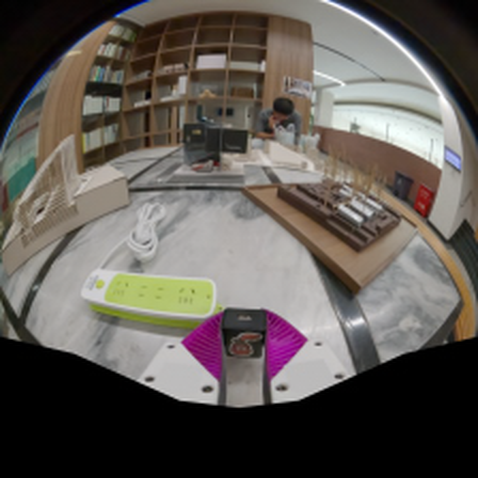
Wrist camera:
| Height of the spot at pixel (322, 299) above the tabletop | 0.0 centimeters |
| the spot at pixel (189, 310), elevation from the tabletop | 3.0 centimeters |
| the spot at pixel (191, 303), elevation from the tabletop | 3.0 centimeters |
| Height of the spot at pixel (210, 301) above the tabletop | 3.0 centimeters |
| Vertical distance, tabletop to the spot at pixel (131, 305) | 3.0 centimeters |
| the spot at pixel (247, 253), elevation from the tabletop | 0.0 centimeters |
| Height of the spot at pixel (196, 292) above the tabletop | 3.0 centimeters |
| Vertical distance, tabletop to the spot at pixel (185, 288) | 3.1 centimeters |
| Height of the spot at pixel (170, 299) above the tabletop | 3.0 centimeters |
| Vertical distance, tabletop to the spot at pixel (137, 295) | 3.0 centimeters |
